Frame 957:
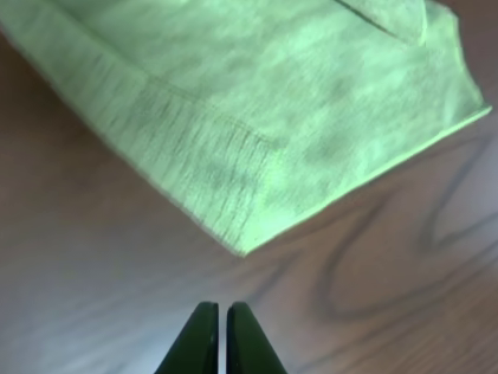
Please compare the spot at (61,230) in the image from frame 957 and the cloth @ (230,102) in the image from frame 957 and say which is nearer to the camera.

The spot at (61,230) in the image from frame 957

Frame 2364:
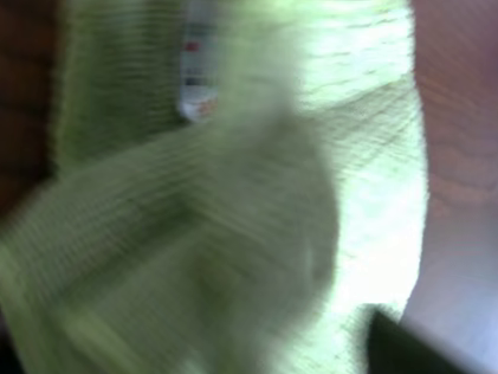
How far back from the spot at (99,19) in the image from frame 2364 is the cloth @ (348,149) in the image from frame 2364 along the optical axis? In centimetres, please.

Around 3.0cm

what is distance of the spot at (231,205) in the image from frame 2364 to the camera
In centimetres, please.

Around 7.9cm

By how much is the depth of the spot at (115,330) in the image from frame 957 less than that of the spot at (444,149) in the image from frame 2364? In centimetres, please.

6.7cm

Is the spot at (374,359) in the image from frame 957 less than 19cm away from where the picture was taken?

No

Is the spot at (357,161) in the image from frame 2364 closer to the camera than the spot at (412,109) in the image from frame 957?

Yes

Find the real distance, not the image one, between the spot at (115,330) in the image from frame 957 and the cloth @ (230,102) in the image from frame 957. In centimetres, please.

Around 15.2cm

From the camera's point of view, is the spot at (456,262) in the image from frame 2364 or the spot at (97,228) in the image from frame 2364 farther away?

The spot at (456,262) in the image from frame 2364

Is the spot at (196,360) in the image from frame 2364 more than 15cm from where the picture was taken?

No

